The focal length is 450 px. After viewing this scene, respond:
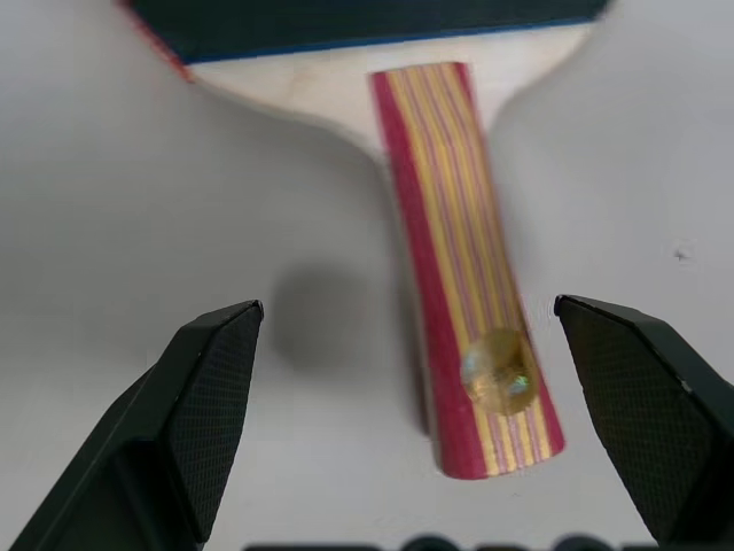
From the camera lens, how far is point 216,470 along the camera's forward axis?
0.074 meters

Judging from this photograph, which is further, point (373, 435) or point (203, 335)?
point (373, 435)

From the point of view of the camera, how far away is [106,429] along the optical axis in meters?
0.061

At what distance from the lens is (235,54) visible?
0.347ft

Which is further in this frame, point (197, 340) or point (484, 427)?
point (484, 427)

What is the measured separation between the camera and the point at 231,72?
0.107 meters

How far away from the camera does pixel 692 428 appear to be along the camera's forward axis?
63 millimetres

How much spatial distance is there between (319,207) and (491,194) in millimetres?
44

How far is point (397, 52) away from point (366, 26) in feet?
0.033

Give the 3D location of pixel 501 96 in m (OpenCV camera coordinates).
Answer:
(0.039, -0.049, 0.124)

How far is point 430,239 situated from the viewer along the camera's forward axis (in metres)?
0.106

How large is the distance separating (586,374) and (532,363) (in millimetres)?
15

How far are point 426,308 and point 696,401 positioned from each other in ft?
0.183

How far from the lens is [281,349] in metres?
0.116

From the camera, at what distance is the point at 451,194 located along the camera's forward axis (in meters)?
0.106

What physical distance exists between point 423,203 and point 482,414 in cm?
5.1

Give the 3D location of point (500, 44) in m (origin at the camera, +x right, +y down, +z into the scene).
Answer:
(0.037, -0.062, 0.121)

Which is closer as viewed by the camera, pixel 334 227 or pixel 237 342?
pixel 237 342

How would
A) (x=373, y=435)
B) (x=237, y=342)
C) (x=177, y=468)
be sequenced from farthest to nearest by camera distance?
(x=373, y=435)
(x=237, y=342)
(x=177, y=468)

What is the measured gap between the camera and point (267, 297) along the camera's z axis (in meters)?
0.116

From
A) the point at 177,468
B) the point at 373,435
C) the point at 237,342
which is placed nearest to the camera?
the point at 177,468

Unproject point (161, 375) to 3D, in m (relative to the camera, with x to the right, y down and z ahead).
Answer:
(-0.030, 0.015, 0.068)

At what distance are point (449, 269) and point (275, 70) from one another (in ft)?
0.208
